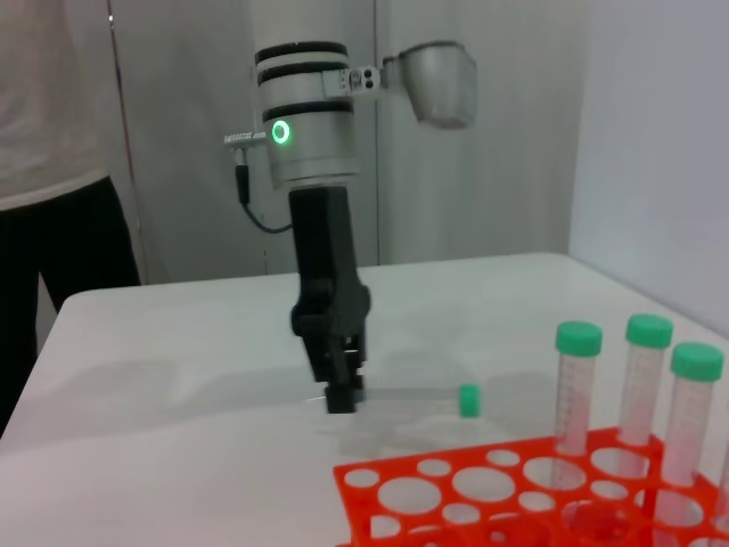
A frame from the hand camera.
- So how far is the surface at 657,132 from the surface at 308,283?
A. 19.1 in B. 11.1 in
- A
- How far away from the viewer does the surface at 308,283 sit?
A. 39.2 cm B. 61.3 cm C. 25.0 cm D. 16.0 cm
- A
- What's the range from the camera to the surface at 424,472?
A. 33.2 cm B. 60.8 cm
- A
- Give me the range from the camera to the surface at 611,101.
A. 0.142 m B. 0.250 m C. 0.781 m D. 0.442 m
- C
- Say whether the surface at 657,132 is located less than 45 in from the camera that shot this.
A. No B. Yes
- B
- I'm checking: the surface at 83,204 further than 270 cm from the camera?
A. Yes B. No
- B
